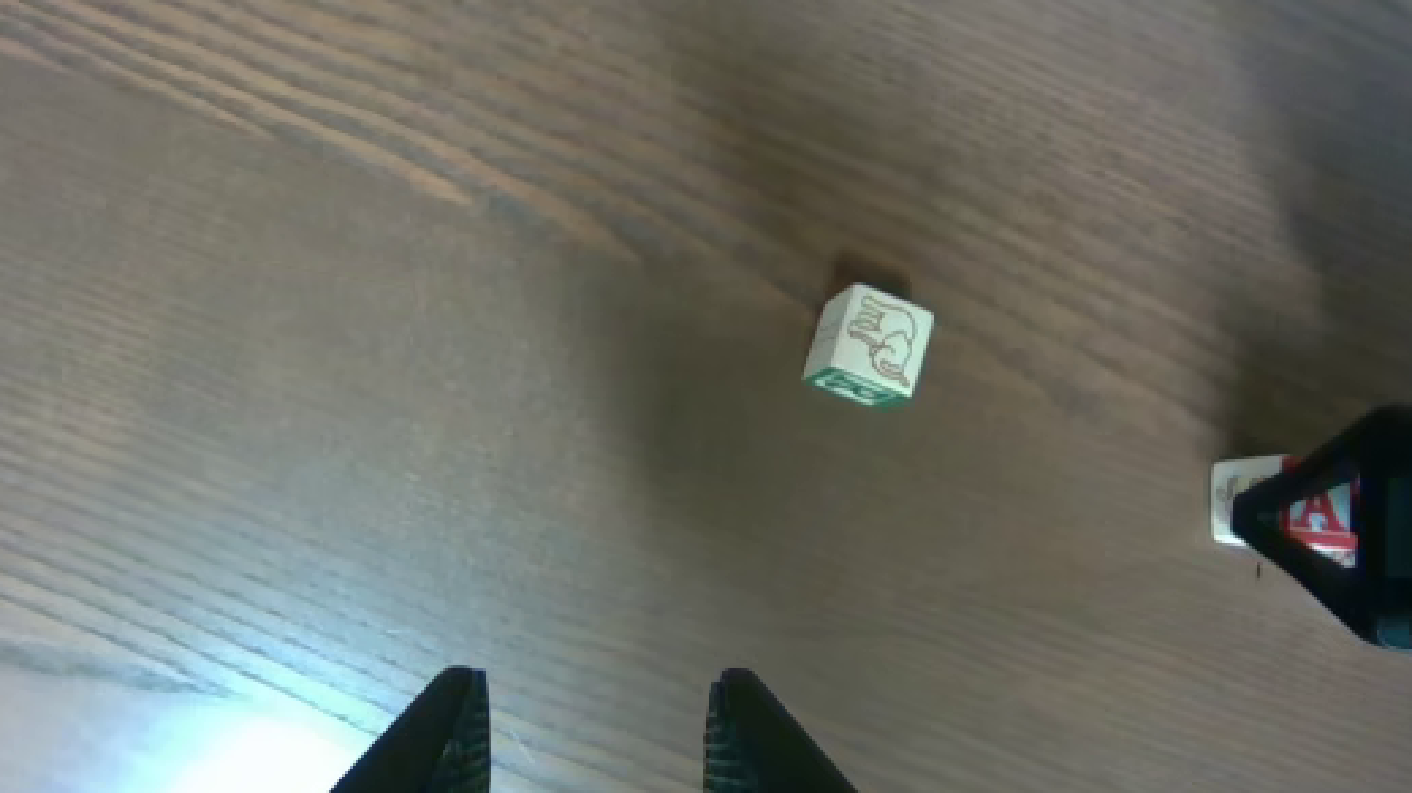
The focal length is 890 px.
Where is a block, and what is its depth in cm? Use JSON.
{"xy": [1318, 525], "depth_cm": 26.6}
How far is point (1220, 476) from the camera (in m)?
0.325
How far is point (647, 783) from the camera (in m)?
0.291
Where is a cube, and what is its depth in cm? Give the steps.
Pixel: (870, 338)
Edges: (819, 330), (922, 364)
Size in the image = sqrt((922 - 819)^2 + (364 - 330)^2) = 108 px
True size: about 3.5 cm
Distance from the camera = focal length * true size / size in the image = 890 * 3.5 / 108 = 28.8 cm
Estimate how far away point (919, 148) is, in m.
0.337
